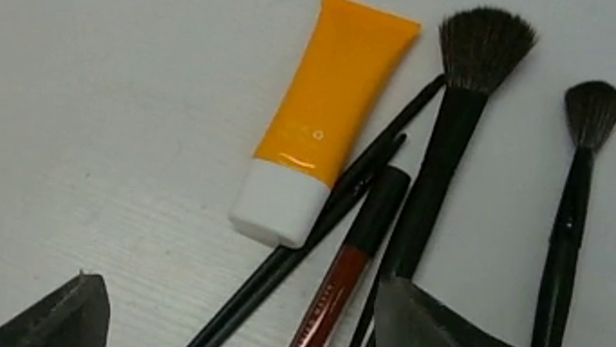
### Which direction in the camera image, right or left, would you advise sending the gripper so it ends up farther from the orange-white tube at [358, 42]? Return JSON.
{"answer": "left"}

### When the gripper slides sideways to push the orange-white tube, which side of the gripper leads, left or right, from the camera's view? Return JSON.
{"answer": "right"}

